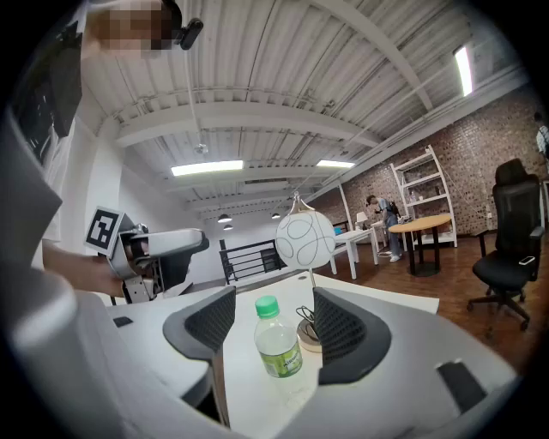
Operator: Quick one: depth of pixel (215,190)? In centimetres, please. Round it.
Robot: 402cm, roughly.
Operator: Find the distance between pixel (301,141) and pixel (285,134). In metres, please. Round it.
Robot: Just about 0.51m.
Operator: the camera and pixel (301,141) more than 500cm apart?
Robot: nope
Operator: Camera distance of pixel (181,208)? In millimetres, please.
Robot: Somewhere near 3884mm.
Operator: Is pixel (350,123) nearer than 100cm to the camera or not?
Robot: nope
